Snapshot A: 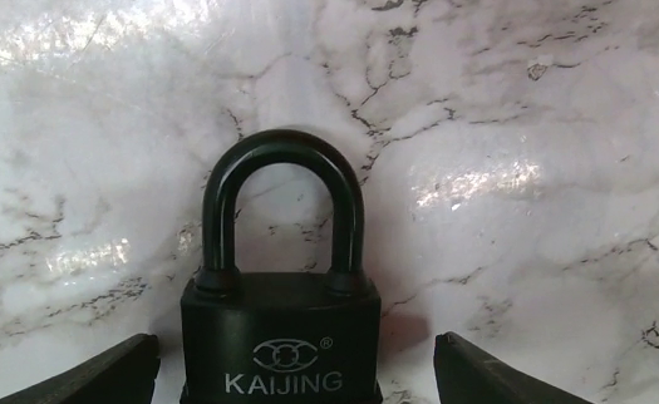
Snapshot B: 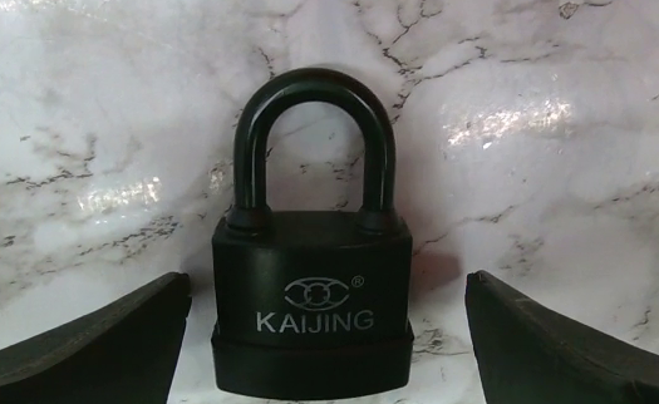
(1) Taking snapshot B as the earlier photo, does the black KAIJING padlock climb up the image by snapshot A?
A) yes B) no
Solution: B
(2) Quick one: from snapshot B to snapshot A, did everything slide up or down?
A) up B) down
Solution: B
